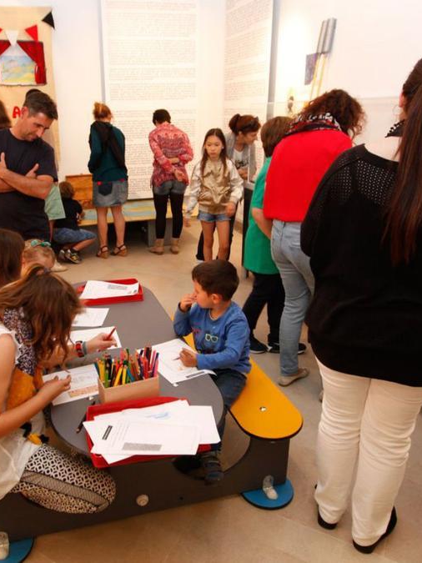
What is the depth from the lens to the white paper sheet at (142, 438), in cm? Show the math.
Edge pixels: (89, 437), (199, 436)
Actual size parallel to the image plane ≈ 34.0 cm
Size in pixels = √((199 - 89)² + (437 - 436)²) = 110 px
Focal length ≈ 500 px
Depth = focal length · actual size / size in pixels = 500 · 34.0 / 110 = 154.5 cm
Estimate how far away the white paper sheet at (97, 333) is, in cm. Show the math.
Edge pixels: (70, 337), (119, 337)
Actual size parallel to the image plane ≈ 21.8 cm
Size in pixels = 119 - 70 = 49 px
Depth = focal length · actual size / size in pixels = 500 · 21.8 / 49 = 222.4 cm
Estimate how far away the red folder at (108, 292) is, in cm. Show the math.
Edge pixels: (80, 294), (143, 290)
Actual size parallel to the image plane ≈ 33.4 cm
Size in pixels = √((143 - 80)² + (294 - 290)²) = 63 px
Depth = focal length · actual size / size in pixels = 500 · 33.4 / 63 = 265.1 cm
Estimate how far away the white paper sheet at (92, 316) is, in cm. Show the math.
Edge pixels: (72, 326), (109, 308)
Actual size parallel to the image plane ≈ 19.9 cm
Size in pixels = √((109 - 72)² + (326 - 308)²) = 41 px
Depth = focal length · actual size / size in pixels = 500 · 19.9 / 41 = 242.7 cm
